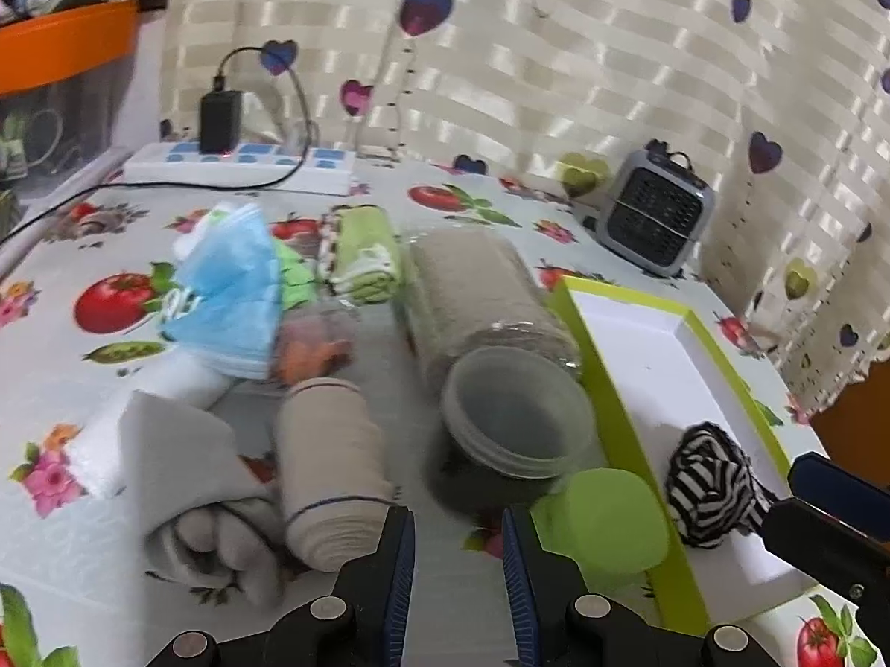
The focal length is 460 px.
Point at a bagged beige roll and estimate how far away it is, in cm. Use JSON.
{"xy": [337, 494], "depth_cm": 14.6}
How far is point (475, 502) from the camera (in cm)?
19.5
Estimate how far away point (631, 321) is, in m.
0.353
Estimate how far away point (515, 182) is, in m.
0.517
